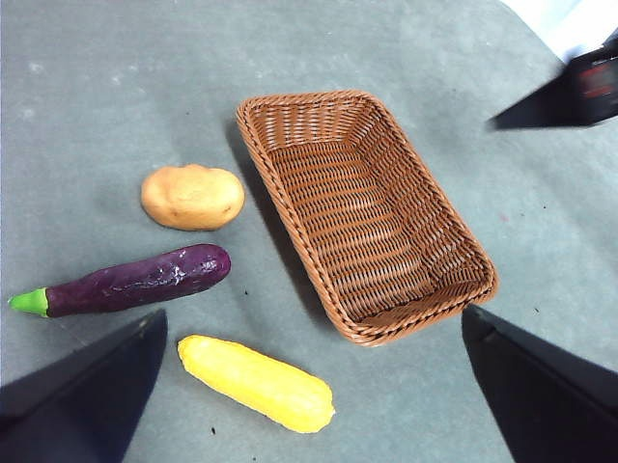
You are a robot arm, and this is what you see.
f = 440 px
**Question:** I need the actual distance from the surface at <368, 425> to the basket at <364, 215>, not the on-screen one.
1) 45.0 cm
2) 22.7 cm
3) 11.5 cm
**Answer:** 2

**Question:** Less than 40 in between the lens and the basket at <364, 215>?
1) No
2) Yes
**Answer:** 2

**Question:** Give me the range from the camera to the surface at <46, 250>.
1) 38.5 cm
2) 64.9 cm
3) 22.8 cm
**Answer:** 1

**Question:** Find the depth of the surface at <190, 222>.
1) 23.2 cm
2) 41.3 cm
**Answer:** 2

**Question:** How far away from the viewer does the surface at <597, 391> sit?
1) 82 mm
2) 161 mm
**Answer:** 1

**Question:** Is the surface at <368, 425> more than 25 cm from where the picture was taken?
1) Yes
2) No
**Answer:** 1

